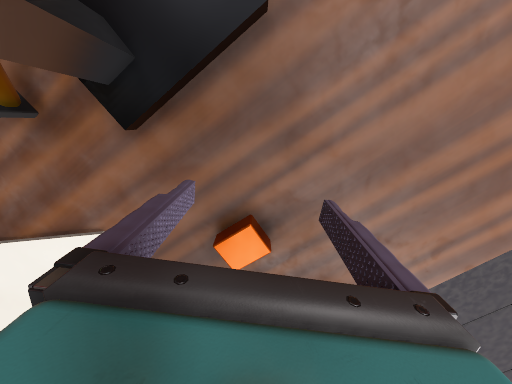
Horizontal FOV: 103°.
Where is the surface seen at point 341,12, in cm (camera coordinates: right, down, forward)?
(8.5, -17.8, 20.4)

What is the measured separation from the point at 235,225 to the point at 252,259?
0.05 m

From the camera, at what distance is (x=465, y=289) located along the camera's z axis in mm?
1375

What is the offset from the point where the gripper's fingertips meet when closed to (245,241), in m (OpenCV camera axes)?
(-0.016, 0.053, 0.048)

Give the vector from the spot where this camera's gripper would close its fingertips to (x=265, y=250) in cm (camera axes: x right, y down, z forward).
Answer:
(0.9, 6.5, 5.2)

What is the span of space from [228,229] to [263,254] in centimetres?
5.6

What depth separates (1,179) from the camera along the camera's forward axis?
0.26m

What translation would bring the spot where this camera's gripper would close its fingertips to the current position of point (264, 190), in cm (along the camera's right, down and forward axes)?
(0.8, -1.1, 5.7)

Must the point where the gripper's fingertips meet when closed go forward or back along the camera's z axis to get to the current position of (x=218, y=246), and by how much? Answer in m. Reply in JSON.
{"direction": "forward", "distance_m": 0.051}

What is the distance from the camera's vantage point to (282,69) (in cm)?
22.0

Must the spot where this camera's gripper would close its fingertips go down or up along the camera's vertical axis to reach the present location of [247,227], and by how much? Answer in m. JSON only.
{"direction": "down", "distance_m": 0.034}

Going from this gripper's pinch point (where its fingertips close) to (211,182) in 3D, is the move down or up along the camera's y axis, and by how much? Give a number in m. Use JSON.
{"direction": "up", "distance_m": 0.021}

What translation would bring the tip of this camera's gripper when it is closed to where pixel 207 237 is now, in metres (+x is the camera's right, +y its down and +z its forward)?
(-0.071, 0.055, 0.081)

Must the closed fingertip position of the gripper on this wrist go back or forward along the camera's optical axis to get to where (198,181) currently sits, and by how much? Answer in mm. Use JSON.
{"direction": "forward", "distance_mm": 54}

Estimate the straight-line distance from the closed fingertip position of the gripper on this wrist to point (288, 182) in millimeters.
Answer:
69

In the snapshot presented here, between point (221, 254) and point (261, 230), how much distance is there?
0.06 meters

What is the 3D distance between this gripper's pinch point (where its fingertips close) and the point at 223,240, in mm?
83

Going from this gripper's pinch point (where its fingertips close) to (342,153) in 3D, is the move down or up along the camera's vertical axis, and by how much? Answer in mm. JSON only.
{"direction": "up", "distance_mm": 56}

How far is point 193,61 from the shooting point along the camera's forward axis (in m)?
0.20

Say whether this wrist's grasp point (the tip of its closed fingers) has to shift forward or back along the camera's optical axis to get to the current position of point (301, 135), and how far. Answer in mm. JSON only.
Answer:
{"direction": "forward", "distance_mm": 34}
